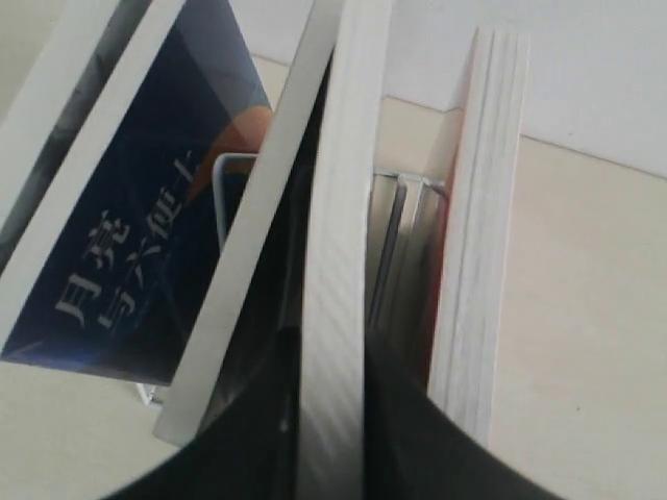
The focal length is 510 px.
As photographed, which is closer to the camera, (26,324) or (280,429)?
(280,429)

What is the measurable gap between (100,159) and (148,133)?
0.94 inches

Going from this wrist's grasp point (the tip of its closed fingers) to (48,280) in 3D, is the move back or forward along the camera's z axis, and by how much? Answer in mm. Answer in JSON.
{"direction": "forward", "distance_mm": 22}

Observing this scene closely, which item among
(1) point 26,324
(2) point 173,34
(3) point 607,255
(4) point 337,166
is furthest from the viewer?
(3) point 607,255

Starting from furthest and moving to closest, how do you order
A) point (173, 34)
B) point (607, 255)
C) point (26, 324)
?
1. point (607, 255)
2. point (173, 34)
3. point (26, 324)

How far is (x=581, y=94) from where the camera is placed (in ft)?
1.057

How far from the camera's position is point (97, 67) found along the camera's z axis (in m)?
0.157

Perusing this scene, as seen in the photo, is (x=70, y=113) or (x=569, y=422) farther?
(x=569, y=422)

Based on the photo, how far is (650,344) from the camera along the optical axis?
12.89 inches

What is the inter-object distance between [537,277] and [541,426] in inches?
3.68

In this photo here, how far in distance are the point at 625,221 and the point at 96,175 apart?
340mm

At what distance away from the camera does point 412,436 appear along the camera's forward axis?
7.5cm

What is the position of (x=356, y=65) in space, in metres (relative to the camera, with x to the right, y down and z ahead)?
(0.005, -0.031, 0.099)

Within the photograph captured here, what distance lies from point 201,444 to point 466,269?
0.084m

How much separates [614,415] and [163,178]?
0.296 meters

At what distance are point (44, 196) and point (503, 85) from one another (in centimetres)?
13.5

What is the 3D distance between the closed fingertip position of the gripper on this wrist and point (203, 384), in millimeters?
31

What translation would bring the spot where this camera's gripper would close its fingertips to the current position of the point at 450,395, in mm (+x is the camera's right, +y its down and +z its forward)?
(29, 8, 2)

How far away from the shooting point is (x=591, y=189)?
14.39 inches

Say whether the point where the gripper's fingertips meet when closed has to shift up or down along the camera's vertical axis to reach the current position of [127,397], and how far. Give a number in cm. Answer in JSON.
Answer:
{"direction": "down", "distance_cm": 7.8}

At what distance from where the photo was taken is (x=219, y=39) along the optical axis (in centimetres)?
19.8

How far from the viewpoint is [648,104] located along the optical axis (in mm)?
309

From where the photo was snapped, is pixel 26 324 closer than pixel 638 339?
Yes

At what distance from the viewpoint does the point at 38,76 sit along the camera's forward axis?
0.152 m

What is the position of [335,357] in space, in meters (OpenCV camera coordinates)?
(0.001, 0.022, 0.087)

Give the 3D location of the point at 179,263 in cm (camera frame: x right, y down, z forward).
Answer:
(-6.3, 1.5, 21.4)

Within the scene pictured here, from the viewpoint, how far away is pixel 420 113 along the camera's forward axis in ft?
1.300
